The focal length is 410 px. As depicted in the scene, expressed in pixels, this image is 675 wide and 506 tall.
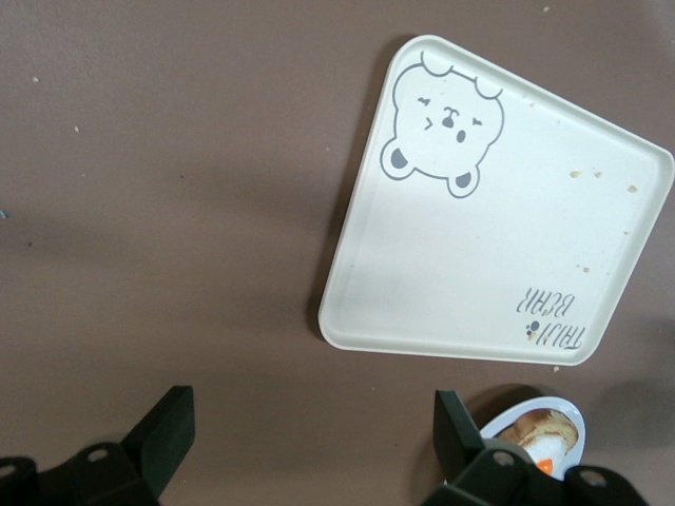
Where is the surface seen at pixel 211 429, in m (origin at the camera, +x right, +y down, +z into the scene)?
(-0.113, 0.150, 0.355)

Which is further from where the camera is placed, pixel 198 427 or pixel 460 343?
pixel 460 343

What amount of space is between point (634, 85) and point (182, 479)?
0.574m

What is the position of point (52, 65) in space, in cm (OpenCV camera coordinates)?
(-17.2, -11.5, 24.2)

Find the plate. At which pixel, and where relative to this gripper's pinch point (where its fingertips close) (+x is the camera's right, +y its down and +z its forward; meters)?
(526, 407), offset (0.218, 0.105, 0.290)

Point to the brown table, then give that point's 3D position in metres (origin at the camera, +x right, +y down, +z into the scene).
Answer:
(158,211), at (-0.128, -0.033, 0.287)

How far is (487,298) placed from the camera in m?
0.423

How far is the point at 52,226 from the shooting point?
0.266m

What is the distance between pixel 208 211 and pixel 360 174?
11.9 centimetres

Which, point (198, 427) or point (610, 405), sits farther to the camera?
point (610, 405)

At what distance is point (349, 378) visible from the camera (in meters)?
0.393

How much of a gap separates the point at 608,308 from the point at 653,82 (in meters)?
0.253

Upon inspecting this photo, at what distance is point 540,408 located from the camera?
46.4 cm

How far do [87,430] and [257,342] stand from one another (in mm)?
146

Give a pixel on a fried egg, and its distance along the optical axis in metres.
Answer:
[543,439], 0.454 metres

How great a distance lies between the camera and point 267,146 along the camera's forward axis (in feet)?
0.985

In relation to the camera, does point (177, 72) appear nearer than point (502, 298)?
Yes

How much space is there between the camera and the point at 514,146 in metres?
0.376

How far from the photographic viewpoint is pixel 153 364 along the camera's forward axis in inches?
12.55

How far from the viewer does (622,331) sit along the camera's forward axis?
1.750 feet

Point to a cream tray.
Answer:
[497, 265]
